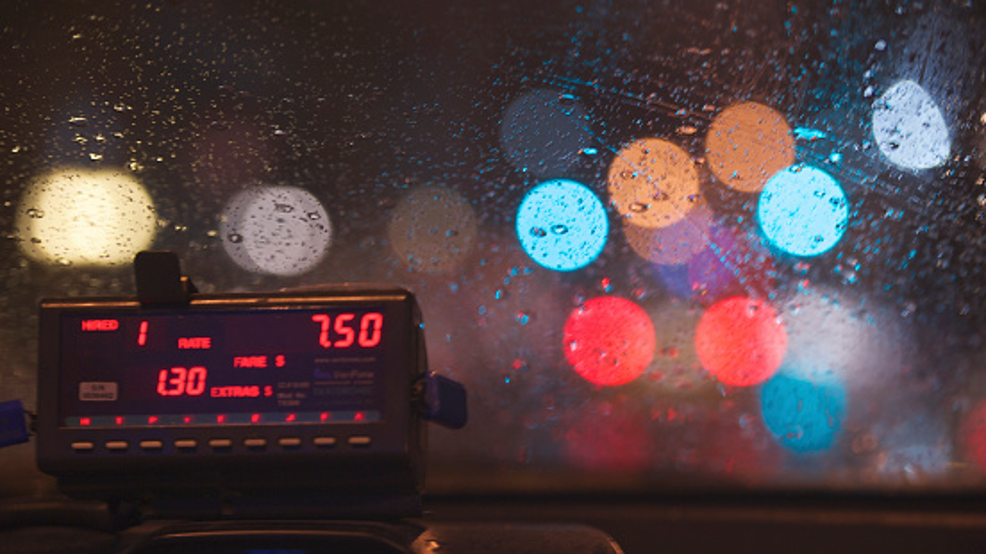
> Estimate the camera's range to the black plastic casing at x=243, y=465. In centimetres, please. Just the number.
53.3
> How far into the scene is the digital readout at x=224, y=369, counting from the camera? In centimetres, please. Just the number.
53.4
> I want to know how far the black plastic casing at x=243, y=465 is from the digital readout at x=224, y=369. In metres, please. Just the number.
0.045
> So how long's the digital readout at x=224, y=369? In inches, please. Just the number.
5.7
